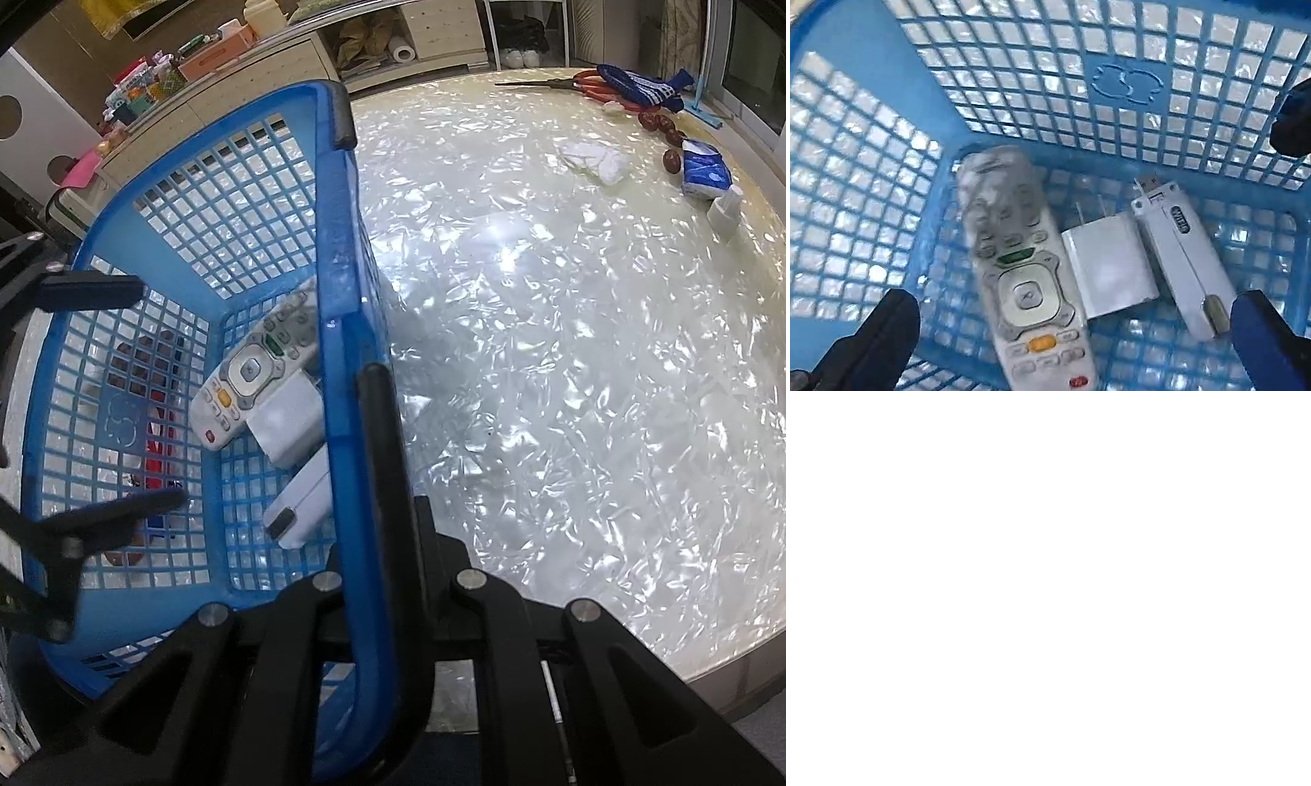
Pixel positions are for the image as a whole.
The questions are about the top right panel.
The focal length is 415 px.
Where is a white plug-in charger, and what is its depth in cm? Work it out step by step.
Location: (1107, 269)
Endpoints: (1097, 220), (1124, 308)
Size in pixels = sqrt((1124 - 1097)**2 + (308 - 220)**2) = 92 px
Real size ~ 4.5 cm
Distance from the camera = focal length * real size / size in pixels = 415 * 4.5 / 92 = 20.3 cm
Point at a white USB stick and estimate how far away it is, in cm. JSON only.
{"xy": [1182, 259], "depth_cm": 19.9}
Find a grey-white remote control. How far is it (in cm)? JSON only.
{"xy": [1023, 280], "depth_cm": 19.3}
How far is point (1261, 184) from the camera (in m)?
0.213
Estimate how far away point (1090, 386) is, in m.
0.182
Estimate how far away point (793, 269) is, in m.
0.149
